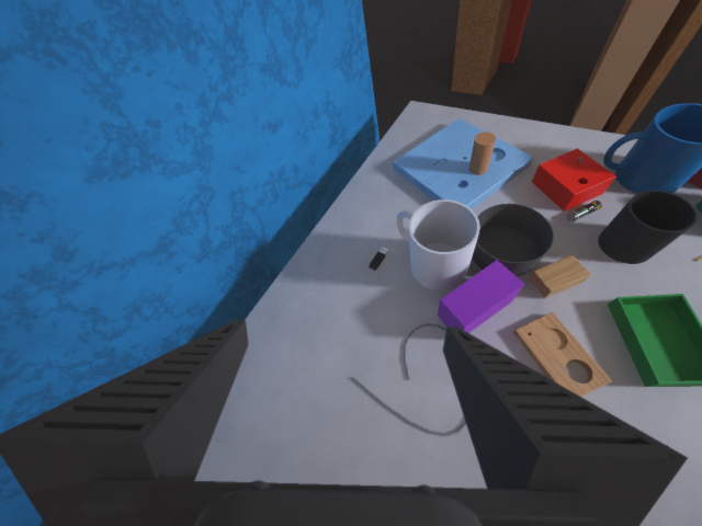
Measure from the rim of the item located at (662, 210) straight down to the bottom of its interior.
About 7.5 cm.

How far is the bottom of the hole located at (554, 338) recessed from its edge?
About 0.3 cm.

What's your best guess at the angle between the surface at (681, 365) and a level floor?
About 0°.

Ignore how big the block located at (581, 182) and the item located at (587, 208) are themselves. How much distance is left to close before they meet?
About 0.9 cm.

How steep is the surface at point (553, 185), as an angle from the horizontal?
About 89°.

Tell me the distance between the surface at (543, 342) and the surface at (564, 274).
About 10.1 cm.

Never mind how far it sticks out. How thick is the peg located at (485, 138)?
About 3.2 cm.

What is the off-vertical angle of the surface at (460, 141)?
About 90°.

